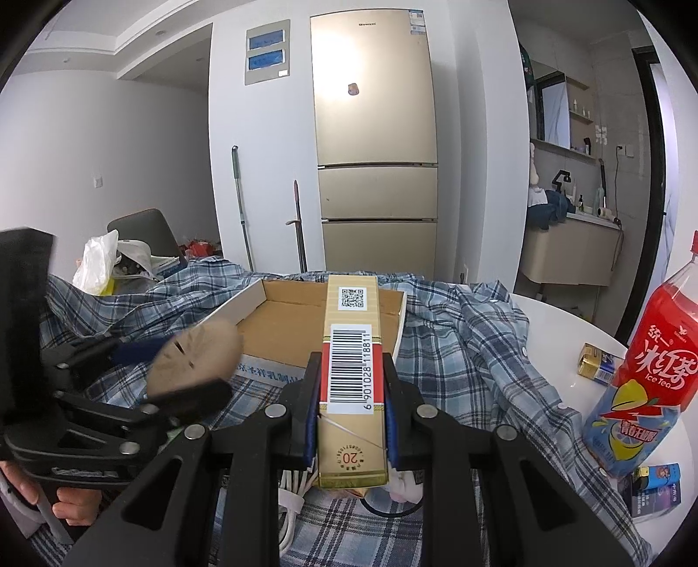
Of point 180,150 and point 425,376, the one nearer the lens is point 425,376.
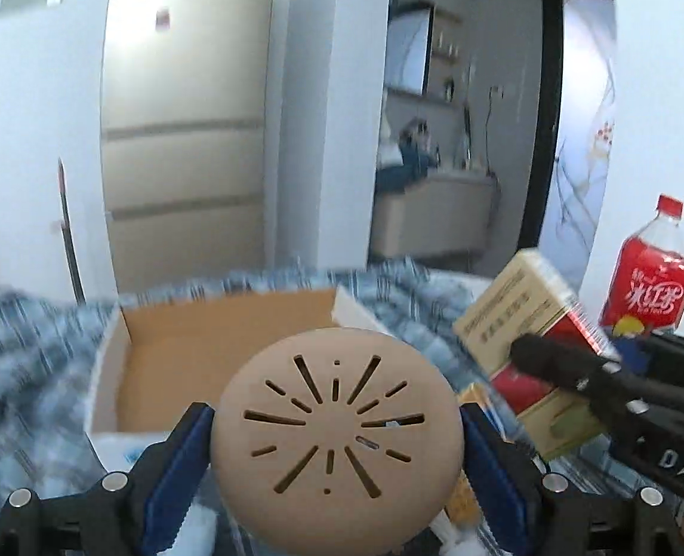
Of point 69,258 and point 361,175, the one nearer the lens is point 69,258.
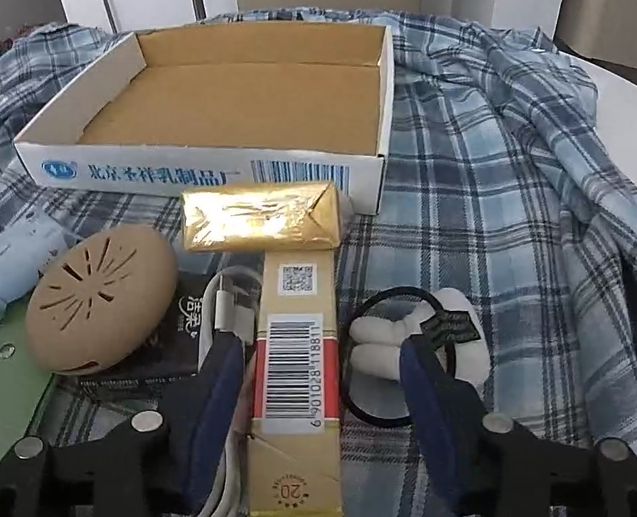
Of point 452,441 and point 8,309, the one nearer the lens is point 452,441.
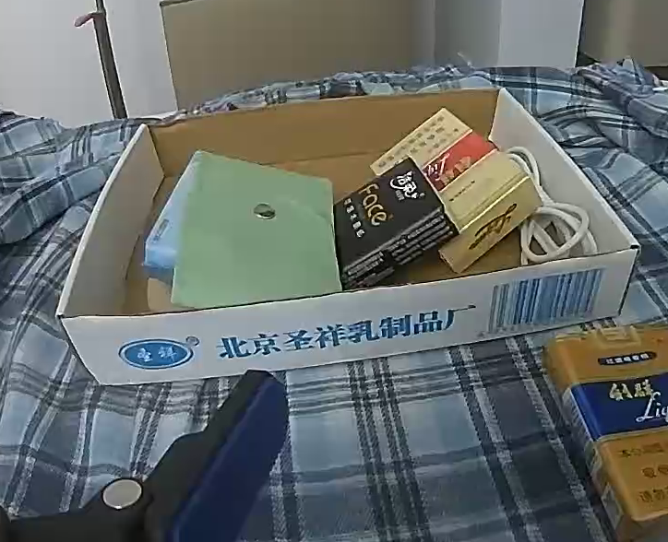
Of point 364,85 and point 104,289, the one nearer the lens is point 104,289.
